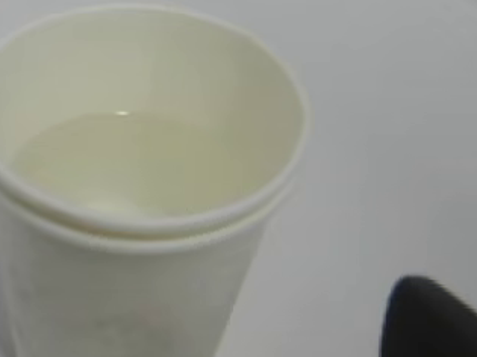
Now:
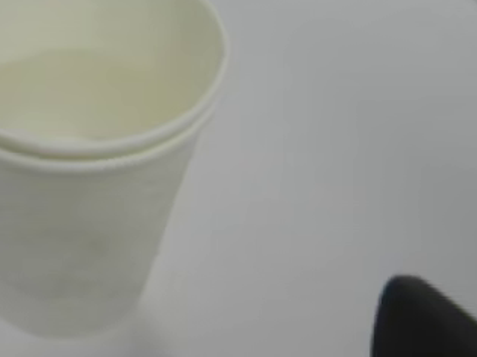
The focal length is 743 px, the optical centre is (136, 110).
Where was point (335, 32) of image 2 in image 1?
[395, 92]
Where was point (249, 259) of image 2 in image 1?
[319, 346]
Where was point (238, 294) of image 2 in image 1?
out of view
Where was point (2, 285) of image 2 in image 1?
out of view
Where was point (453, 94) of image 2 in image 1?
out of view
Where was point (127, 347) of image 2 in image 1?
out of view
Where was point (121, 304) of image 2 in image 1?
out of view
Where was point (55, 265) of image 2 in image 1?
out of view
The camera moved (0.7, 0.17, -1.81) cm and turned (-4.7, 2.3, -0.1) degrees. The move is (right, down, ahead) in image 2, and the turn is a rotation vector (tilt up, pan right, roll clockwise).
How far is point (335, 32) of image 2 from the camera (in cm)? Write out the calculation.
Match in image 1: (395, 92)
Lens distortion: small
Corrected for the turn = (395, 92) rotated by (4.7, -2.3, 0.1) degrees = (363, 32)
Parallax in x = 363 - 335 = 28 px
Pixels from centre = 363 - 136 = 227 px
Depth = (focal length × move right - pixels from centre × move ahead) / parallax = (743 × 0.7 - 227 × (-1.81)) / 28 = (520.1 - (-410.87)) / 28 = 930.97 / 28 = 33.2 cm
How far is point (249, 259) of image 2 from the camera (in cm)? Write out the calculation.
Match in image 1: (319, 346)
Lens distortion: small
Corrected for the turn = (319, 346) rotated by (4.7, -2.3, 0.1) degrees = (284, 279)
Parallax in x = 284 - 249 = 35 px
Pixels from centre = 284 - 136 = 148 px
Depth = (focal length × move right - pixels from centre × move ahead) / parallax = (743 × 0.7 - 148 × (-1.81)) / 35 = (520.1 - (-267.88)) / 35 = 787.98 / 35 = 22.5 cm
